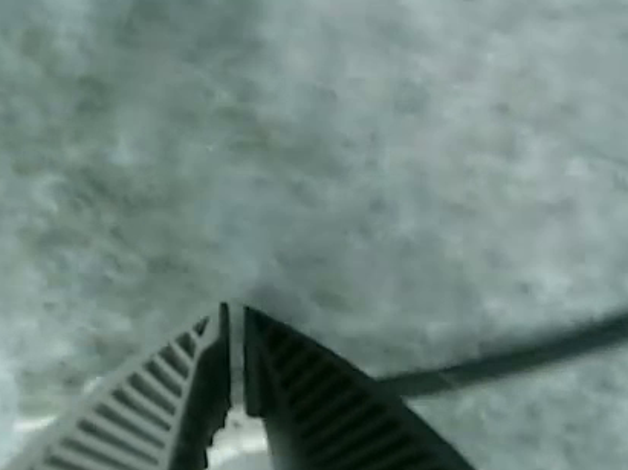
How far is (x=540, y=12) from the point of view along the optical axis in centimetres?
10.9

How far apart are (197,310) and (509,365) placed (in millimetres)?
61

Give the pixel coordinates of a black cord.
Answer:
[592, 336]

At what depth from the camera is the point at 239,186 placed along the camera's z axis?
120 mm

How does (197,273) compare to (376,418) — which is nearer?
(376,418)

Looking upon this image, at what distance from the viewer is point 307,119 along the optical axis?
0.116 metres

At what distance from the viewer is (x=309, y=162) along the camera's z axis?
0.389ft

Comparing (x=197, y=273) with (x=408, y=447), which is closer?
(x=408, y=447)

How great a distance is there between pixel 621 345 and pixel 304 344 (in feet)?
0.206

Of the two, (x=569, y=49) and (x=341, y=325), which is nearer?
(x=569, y=49)

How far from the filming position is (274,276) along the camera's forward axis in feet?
0.417

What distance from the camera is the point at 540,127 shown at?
11.6 centimetres

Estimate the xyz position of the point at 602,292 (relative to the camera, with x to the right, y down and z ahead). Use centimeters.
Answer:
(5.4, 1.1, 12.9)

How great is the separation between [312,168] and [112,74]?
36 mm

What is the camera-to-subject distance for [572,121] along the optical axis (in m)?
0.116

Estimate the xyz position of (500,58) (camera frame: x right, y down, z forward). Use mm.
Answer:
(30, -29, 112)

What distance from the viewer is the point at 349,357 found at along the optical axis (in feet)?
0.440

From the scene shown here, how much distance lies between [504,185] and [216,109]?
52 mm
